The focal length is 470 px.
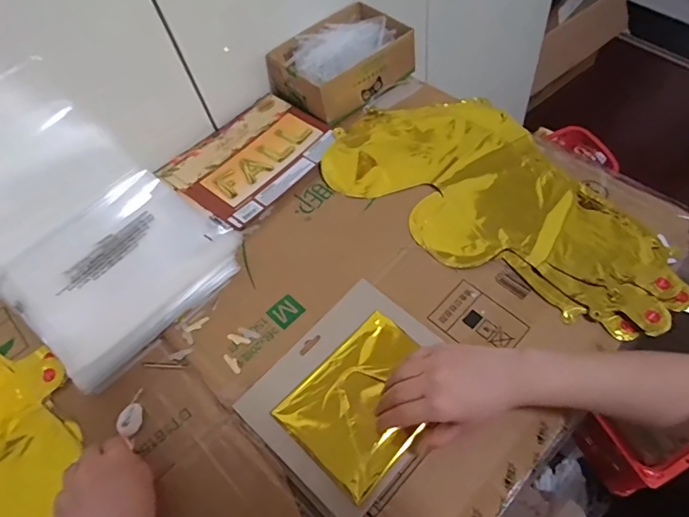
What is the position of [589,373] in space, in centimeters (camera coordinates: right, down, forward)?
(21.2, 9.9, 38.7)

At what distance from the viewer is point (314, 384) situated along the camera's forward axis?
1.560 ft

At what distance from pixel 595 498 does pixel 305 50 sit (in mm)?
1160

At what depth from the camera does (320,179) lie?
63.7cm

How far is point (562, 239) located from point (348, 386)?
30.6cm

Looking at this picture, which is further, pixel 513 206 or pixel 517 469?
pixel 513 206

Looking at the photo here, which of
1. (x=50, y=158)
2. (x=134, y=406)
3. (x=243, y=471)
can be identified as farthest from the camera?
(x=50, y=158)

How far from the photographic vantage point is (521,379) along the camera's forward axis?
39.5cm

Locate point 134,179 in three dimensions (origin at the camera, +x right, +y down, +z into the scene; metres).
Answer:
(-0.272, -0.103, 0.642)

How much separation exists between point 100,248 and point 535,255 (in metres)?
0.525

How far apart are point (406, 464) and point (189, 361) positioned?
253mm

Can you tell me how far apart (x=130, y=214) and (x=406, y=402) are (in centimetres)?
44.0

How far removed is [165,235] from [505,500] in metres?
0.481

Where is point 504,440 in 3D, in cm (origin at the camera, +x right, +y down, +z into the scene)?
(15.1, 17.1, 42.8)

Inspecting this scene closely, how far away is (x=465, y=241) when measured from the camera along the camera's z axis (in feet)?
1.809

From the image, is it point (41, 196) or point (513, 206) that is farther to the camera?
point (41, 196)

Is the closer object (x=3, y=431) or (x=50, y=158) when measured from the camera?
(x=3, y=431)

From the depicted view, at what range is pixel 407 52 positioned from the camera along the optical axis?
2.349 ft

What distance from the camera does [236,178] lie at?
65.4 centimetres

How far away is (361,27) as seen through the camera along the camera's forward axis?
71.5 cm

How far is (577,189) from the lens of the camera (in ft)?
1.893

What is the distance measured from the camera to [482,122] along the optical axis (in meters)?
0.658

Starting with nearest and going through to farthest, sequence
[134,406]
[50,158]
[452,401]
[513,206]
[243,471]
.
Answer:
1. [452,401]
2. [243,471]
3. [134,406]
4. [513,206]
5. [50,158]
